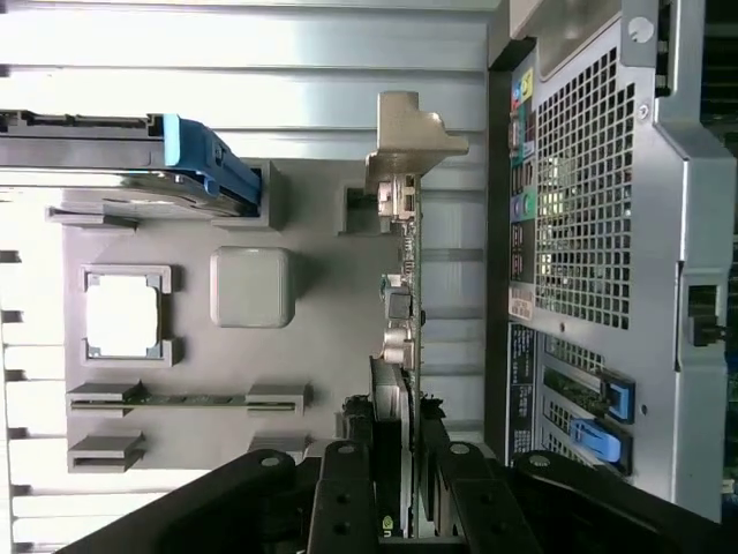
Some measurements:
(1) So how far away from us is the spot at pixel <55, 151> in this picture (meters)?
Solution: 0.143 m.
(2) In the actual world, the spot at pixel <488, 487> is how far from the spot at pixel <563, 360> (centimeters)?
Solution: 17.1 cm.
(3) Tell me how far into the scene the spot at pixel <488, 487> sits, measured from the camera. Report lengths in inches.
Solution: 3.5 in.
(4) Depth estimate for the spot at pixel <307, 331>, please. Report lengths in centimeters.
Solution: 30.0 cm.
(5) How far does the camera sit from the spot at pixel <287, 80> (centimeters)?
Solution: 29.6 cm.
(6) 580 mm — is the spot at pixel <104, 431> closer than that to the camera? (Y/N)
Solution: Y.
